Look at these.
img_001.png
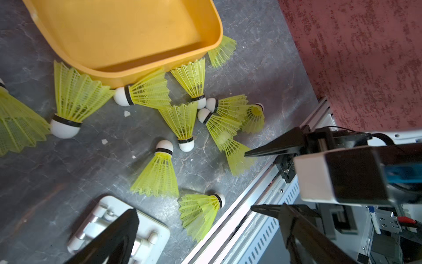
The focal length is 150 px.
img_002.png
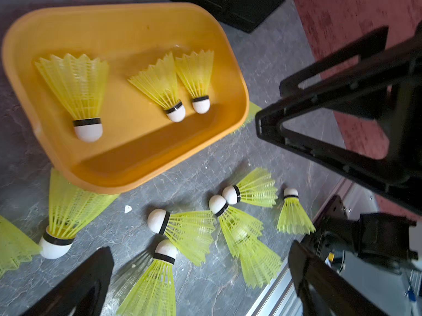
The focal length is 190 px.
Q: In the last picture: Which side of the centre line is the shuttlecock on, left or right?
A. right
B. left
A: B
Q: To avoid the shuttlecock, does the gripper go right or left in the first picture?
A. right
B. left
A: A
